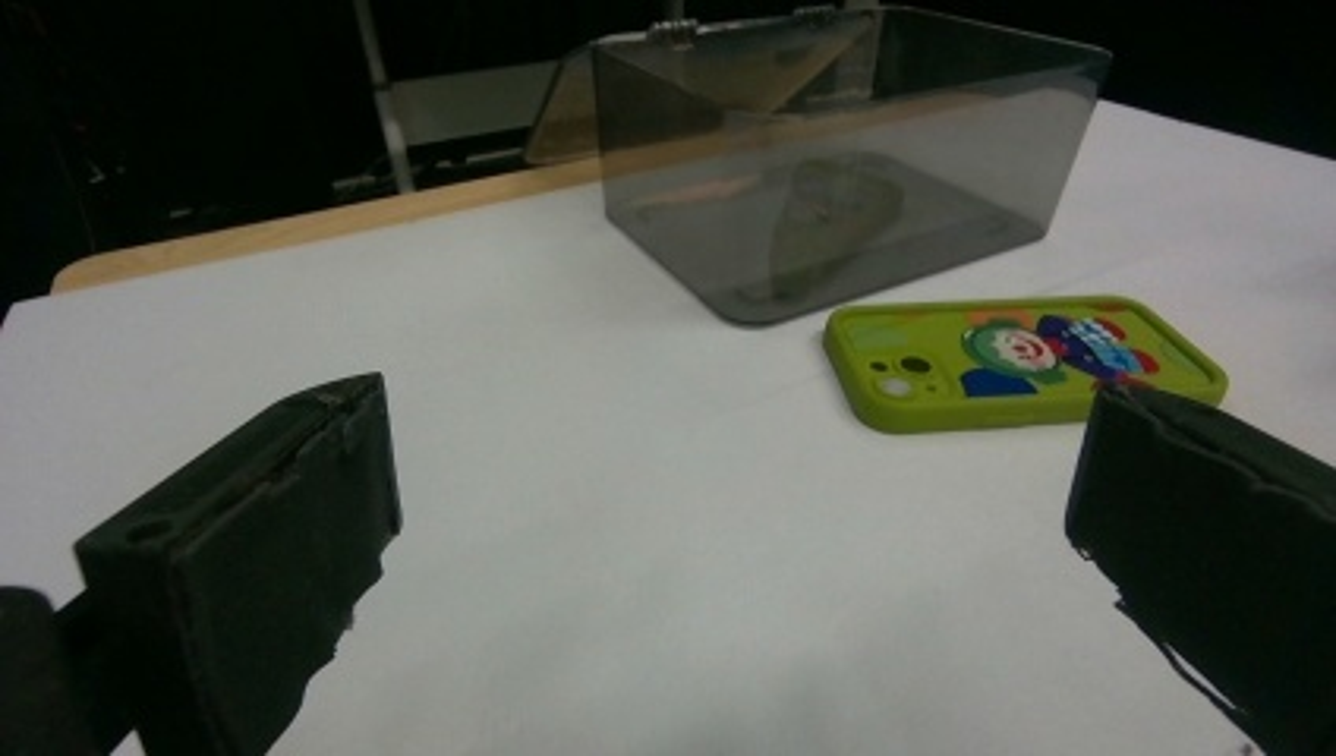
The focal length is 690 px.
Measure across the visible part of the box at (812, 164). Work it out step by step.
Physical size ≈ 25.8 cm
Edges: (602, 184), (1079, 139)
Size in pixels = √((1079 − 602)² + (184 − 139)²) = 479 px
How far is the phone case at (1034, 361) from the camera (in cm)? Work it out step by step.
Physical size ≈ 15.6 cm
Edges: (837, 371), (1202, 354)
Size in pixels = √((1202 − 837)² + (371 − 354)²) = 365 px
Depth = focal length × physical size / size in pixels = 690 × 15.6 / 365 = 29.5 cm
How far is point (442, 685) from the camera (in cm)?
18.5
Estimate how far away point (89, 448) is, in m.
0.258
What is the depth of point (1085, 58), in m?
0.353
